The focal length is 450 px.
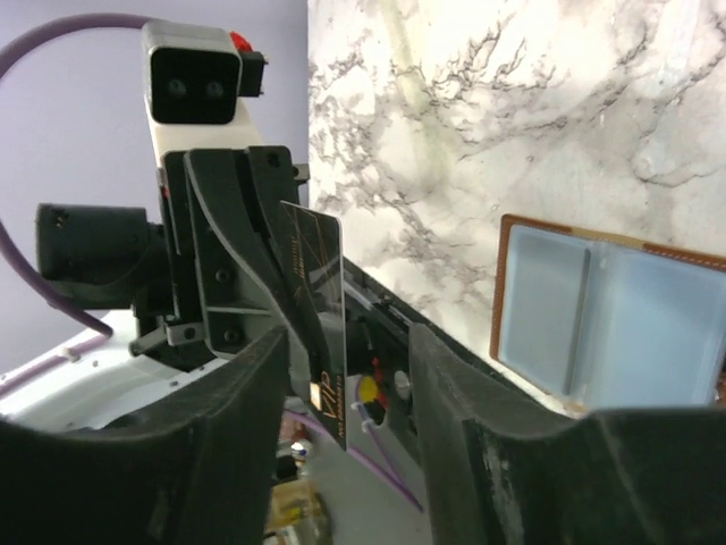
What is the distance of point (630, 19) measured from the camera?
205 mm

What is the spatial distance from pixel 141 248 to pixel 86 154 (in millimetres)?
426

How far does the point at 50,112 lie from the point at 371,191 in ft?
1.41

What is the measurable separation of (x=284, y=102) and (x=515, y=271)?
50.9 cm

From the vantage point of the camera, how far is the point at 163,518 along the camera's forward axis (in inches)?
2.40

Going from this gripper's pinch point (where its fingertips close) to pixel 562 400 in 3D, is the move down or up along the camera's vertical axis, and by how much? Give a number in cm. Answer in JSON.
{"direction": "down", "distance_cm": 5.3}

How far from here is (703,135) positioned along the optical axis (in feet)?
0.60

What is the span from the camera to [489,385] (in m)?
0.09

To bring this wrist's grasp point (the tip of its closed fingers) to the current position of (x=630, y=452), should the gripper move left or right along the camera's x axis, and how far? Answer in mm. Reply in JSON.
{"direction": "right", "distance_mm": 25}

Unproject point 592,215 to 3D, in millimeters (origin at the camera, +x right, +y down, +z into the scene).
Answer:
(121, -32, 236)

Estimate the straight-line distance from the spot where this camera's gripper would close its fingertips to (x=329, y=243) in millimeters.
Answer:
31

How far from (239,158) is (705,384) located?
8.88 inches

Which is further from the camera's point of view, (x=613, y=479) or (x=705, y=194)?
(x=705, y=194)

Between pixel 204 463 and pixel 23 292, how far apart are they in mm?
696

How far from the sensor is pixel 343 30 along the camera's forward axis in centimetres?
49.6

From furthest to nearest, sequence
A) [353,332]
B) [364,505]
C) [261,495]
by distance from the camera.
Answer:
1. [364,505]
2. [353,332]
3. [261,495]

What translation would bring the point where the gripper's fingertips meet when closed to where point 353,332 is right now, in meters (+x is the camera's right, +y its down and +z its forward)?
(-0.008, 0.045, 0.356)

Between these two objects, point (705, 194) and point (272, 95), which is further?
point (272, 95)

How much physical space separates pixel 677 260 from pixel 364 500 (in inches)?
20.41

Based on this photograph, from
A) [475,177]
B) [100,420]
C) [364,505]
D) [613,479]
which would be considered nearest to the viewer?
[613,479]

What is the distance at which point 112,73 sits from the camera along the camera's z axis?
0.57 meters

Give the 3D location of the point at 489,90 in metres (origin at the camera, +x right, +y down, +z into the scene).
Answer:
(0.082, -0.123, 0.296)

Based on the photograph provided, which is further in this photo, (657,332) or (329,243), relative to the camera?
(657,332)

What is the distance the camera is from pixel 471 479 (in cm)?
6.4

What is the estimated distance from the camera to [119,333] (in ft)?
1.14

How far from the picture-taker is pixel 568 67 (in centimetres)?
23.8

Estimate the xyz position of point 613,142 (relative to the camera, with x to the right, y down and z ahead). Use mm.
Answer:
(123, -66, 220)
